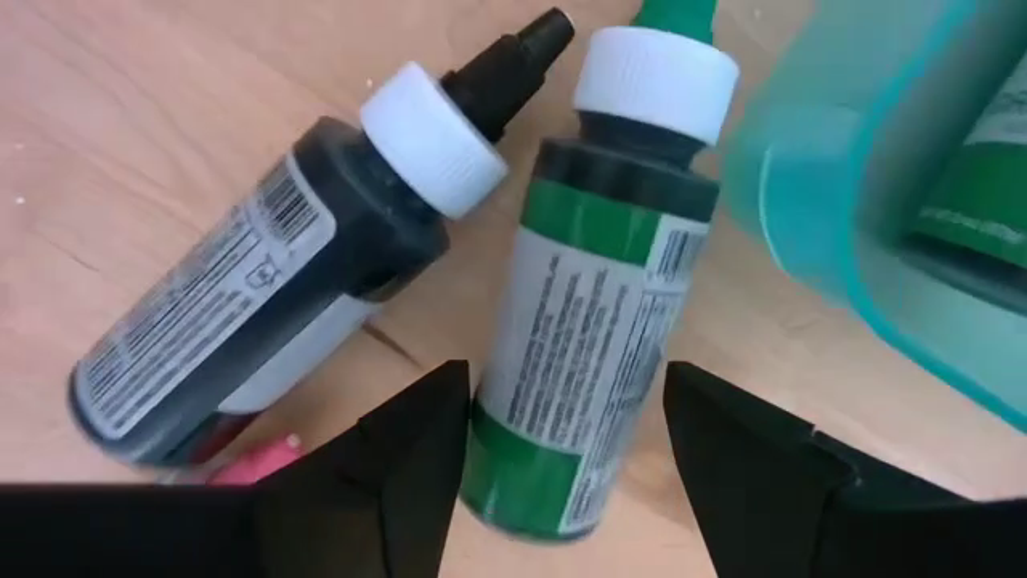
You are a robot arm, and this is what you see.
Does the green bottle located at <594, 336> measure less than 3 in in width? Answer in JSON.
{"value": true}
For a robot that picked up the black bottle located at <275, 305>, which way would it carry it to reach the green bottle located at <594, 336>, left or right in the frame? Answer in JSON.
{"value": "right"}
